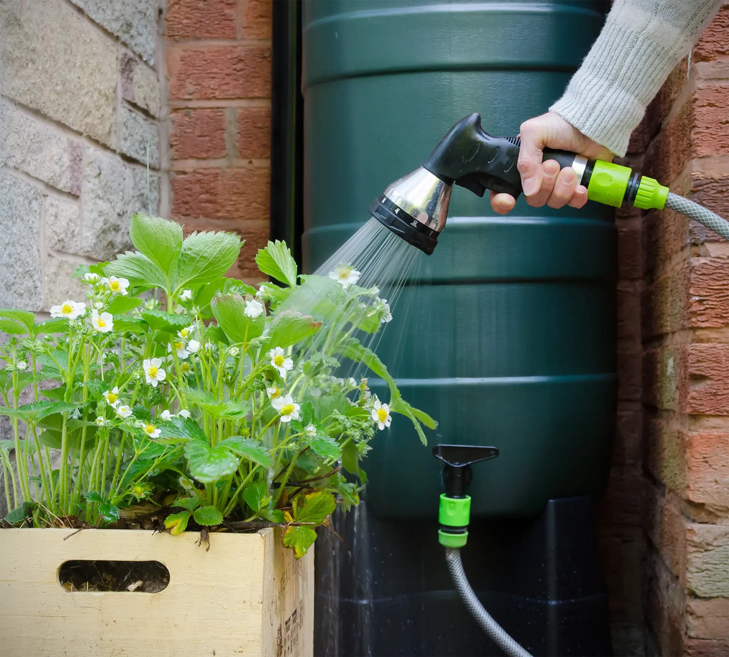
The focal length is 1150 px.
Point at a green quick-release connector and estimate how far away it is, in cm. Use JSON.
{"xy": [453, 520], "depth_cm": 131.9}
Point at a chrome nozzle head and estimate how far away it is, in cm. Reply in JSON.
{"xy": [415, 209], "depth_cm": 108.7}
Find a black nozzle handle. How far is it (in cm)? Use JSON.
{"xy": [483, 160], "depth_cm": 110.5}
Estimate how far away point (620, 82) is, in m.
1.105
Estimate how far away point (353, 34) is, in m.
1.403
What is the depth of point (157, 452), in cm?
94.1
